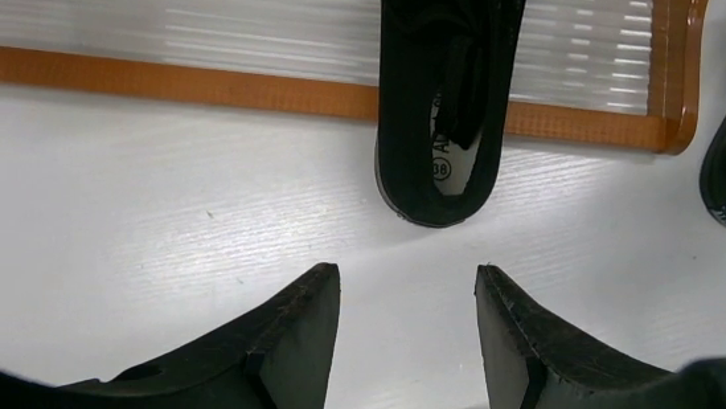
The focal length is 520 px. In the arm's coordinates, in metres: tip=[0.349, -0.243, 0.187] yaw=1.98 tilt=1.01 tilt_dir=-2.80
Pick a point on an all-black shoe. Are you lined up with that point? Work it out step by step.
All-black shoe: at (443, 66)
Going straight down, the gripper lands at: (389, 276)
Gap right in the image ≈ 0.023 m
Gap up in the image ≈ 0.097 m
Image right, in the arm's axes = (cos(yaw), sin(yaw)) = (cos(1.98), sin(1.98)) = (-0.398, 0.917)
Image up, in the arm's axes = (-sin(yaw), cos(yaw)) = (-0.917, -0.398)
Move = gap right × image right + gap up × image up = 0.023 × (-0.398, 0.917) + 0.097 × (-0.917, -0.398) = (-0.098, -0.018) m
Goal = tip + move = (0.349, -0.243) + (-0.098, -0.018) = (0.251, -0.261) m
Length of the move = √((-0.098)² + (-0.018)²) = 0.100 m
Lined up (within 0.02 m)? 0.100 ≥ 0.02, so no
